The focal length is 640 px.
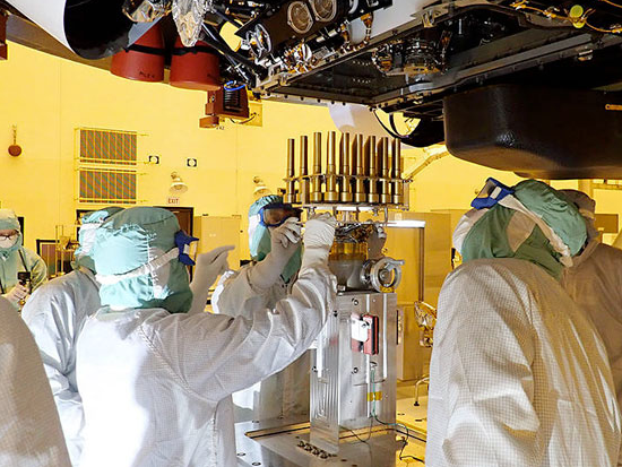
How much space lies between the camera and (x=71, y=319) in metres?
2.54

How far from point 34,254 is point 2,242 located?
45cm

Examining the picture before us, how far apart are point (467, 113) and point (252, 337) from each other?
3.58ft

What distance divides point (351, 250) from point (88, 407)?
38.1 inches

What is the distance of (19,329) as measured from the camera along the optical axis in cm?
110

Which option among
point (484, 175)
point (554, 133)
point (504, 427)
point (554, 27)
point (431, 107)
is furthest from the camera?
point (484, 175)

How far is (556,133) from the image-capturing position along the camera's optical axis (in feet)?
7.05

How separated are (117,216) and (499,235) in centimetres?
113

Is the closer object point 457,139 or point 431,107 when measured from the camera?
point 457,139

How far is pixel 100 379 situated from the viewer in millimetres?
1785

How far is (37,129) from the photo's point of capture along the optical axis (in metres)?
6.77

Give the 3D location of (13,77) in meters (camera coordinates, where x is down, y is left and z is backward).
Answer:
(-1.60, 3.05, -6.60)

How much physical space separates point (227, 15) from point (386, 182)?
2.73 ft

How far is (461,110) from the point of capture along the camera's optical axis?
2.22m

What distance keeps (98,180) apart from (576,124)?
5.81 metres

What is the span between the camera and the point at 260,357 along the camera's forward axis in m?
1.79

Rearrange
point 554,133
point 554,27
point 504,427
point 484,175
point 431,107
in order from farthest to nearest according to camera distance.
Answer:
point 484,175
point 431,107
point 554,133
point 554,27
point 504,427

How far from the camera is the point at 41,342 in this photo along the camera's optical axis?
2431mm

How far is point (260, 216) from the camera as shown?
3000 mm

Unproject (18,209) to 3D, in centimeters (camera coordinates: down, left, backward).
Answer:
(-25, 300, -664)

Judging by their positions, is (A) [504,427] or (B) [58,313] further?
(B) [58,313]

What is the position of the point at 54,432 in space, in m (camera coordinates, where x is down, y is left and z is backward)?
(0.34, 0.44, -1.11)
